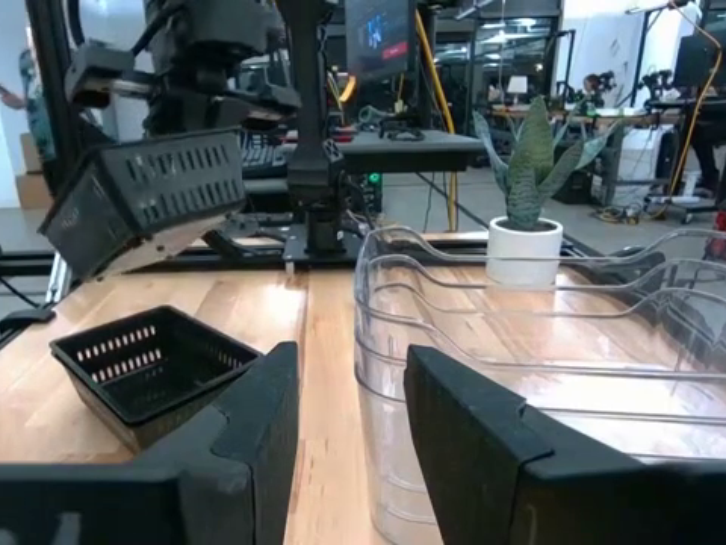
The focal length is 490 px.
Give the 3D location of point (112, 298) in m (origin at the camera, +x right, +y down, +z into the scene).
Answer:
(-0.335, 0.035, 0.623)

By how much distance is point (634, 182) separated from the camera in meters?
3.877

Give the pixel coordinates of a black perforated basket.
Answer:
(147, 191)

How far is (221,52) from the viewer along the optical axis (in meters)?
0.350

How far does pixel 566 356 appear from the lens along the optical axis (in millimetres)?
513

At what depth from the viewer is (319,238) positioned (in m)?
0.752

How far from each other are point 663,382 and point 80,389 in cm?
50.7

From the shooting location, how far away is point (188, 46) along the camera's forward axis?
33.6 centimetres

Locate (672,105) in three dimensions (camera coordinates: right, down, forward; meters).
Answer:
(2.202, -1.199, 3.740)

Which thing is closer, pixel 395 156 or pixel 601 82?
pixel 395 156

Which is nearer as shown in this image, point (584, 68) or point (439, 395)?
point (439, 395)

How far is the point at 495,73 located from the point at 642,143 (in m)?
1.408

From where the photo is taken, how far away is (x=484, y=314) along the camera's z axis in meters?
0.607

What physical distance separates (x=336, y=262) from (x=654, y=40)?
178.08 inches

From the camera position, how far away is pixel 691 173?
389.0 centimetres

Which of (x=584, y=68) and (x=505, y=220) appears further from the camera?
(x=584, y=68)

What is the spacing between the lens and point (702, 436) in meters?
0.402

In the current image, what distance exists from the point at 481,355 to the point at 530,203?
257 millimetres
